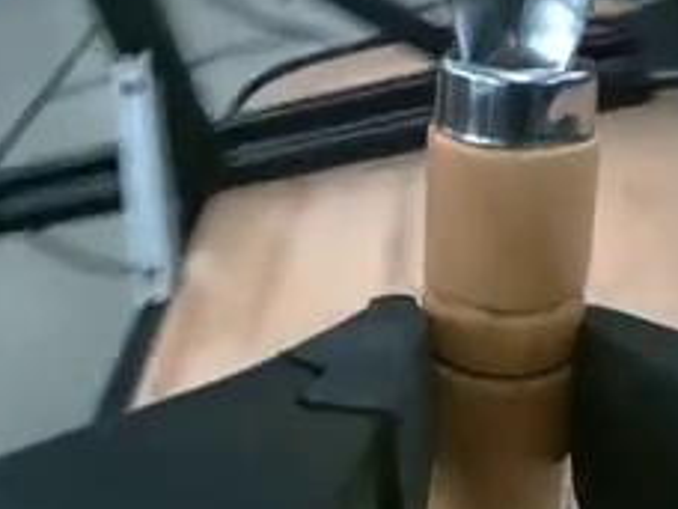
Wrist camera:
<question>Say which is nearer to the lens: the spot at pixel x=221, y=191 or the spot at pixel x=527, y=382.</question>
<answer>The spot at pixel x=527, y=382.</answer>
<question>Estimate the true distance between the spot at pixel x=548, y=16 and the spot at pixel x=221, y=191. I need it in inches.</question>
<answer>~23 inches.</answer>
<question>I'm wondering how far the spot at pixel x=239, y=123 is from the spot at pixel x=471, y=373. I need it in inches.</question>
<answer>~24 inches.</answer>
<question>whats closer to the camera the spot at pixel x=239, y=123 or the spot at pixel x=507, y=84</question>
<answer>The spot at pixel x=507, y=84.</answer>
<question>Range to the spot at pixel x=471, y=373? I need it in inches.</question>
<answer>~4 inches.</answer>
